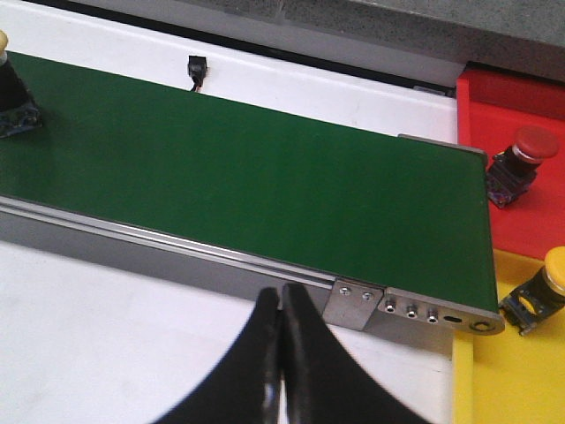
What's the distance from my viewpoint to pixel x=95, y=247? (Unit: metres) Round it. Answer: 0.33 m
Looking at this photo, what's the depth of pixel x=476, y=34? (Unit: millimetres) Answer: 461 mm
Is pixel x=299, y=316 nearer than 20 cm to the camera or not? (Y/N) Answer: Y
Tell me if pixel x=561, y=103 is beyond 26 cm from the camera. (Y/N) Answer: Y
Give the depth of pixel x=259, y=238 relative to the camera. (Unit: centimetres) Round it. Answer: 31 cm
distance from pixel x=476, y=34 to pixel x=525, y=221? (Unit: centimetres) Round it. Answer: 20 cm
